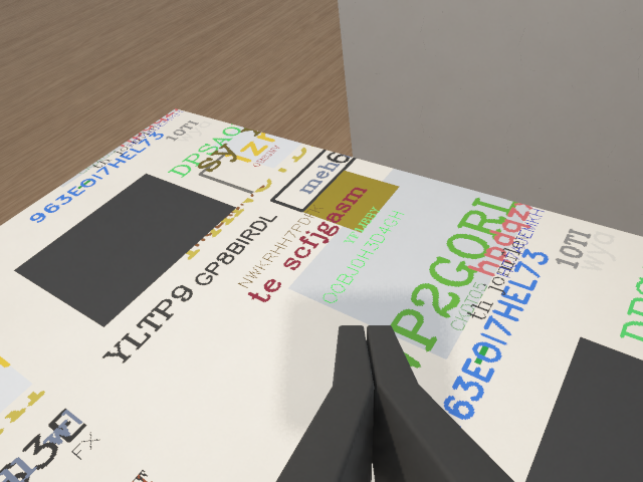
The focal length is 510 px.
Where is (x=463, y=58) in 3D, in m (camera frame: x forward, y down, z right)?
(0.606, -0.216, 0.168)

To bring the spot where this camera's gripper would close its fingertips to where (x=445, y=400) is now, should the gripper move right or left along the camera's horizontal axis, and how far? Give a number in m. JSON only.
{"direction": "right", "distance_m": 0.047}

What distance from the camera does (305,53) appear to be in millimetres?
2072

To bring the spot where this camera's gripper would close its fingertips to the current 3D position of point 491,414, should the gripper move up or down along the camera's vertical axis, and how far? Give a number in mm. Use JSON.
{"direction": "down", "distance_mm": 46}

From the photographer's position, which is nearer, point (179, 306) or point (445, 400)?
point (445, 400)

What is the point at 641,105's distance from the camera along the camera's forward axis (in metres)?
0.529

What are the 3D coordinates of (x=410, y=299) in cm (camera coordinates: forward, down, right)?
(28.0, 3.2, 4.9)

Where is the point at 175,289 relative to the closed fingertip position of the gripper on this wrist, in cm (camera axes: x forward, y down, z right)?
(18.5, -0.1, -9.8)

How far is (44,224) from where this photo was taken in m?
0.370

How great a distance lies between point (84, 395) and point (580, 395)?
0.783ft

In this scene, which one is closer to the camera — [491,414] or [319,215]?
[491,414]

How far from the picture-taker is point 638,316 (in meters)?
0.254

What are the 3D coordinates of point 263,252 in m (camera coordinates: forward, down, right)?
(0.321, 0.007, -0.036)

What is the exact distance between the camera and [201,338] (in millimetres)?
278

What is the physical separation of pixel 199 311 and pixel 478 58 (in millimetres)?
468

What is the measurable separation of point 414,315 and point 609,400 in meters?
0.095

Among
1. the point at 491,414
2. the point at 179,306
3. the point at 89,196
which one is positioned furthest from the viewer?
the point at 89,196

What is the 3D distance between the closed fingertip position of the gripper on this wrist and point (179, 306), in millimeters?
198

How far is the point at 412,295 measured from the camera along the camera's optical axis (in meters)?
0.281

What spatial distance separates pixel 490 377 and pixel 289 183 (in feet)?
0.644

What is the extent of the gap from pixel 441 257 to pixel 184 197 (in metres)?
0.190

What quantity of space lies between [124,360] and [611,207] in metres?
0.582

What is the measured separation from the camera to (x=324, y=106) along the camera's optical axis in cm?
174.1

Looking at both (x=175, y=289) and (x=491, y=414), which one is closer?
(x=491, y=414)

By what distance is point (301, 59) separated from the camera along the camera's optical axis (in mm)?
2035

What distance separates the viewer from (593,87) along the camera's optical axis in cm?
54.4

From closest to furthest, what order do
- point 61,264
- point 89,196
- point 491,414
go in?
point 491,414
point 61,264
point 89,196
